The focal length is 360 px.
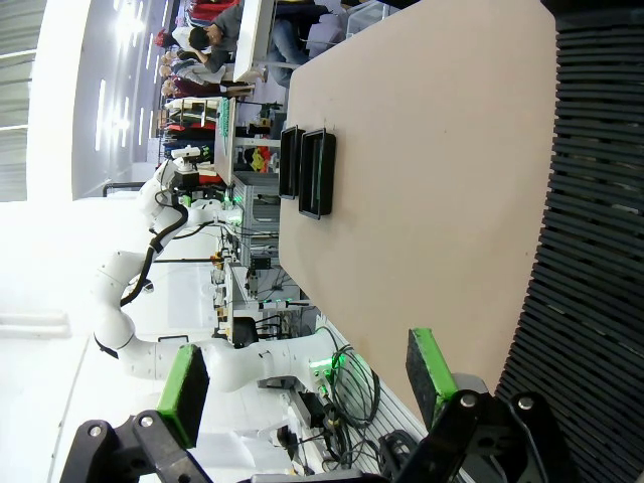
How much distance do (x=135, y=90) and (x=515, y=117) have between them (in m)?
7.83

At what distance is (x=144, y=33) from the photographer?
588.6 centimetres

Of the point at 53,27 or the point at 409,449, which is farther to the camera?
the point at 53,27

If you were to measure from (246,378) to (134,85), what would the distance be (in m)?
7.38

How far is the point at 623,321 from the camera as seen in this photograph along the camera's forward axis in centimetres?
20.1

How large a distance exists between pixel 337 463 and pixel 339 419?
0.685 ft

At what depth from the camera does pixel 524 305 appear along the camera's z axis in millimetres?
294

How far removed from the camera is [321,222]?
81.1cm

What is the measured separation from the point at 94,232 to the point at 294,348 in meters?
4.07

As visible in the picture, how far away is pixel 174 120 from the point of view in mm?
3801

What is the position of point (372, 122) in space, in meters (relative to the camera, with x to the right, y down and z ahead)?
(0.081, -0.216, 0.584)

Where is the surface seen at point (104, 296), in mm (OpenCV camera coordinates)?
(-597, 125, 853)

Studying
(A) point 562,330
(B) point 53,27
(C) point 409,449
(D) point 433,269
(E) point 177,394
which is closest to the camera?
(E) point 177,394

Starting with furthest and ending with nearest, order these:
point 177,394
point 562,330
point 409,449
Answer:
point 409,449 > point 562,330 > point 177,394

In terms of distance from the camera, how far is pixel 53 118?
3272 mm

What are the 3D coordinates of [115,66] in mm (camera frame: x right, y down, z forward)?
(-3449, -3013, 4744)

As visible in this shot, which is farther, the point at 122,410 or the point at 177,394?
the point at 122,410

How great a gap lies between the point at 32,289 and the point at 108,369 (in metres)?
1.59

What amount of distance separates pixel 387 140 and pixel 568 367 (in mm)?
416

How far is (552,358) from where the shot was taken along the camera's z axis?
261 mm

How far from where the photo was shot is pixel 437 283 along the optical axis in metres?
0.45

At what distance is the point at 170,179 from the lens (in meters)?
0.92
